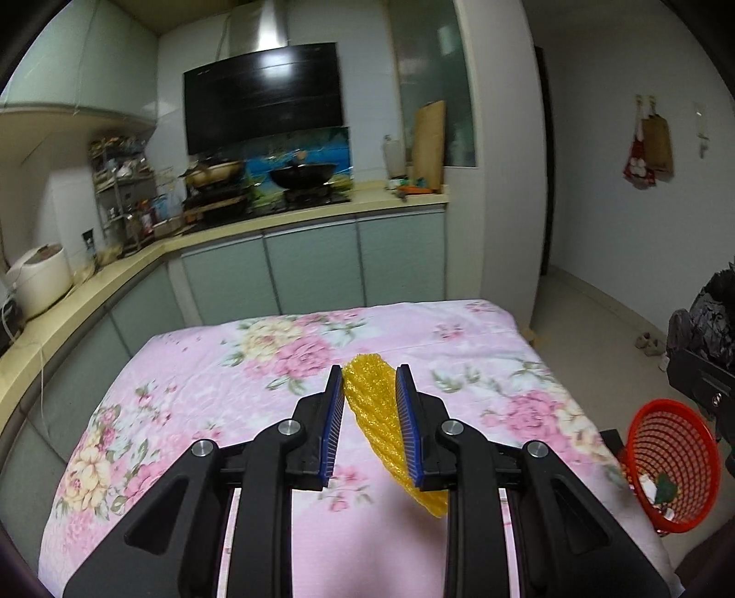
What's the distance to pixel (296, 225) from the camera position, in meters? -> It's roughly 1.019 m from the lens.
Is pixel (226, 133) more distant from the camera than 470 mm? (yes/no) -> yes
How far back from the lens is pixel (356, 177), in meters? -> 1.485 m from the camera.
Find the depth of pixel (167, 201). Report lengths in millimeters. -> Depth: 1183 mm.
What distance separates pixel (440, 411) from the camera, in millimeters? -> Maybe 87 mm.
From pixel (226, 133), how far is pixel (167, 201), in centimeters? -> Looks like 48.5 cm.
